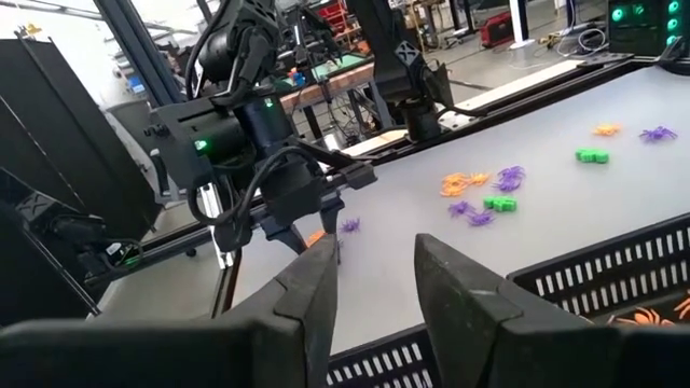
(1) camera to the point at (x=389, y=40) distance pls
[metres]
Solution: The camera is 0.510 metres from the point at (x=389, y=40).
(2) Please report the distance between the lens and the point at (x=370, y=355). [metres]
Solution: I'd say 0.229 metres.
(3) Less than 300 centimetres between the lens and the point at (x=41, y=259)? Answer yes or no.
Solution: Yes
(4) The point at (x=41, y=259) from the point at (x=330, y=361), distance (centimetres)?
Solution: The distance is about 241.6 centimetres.
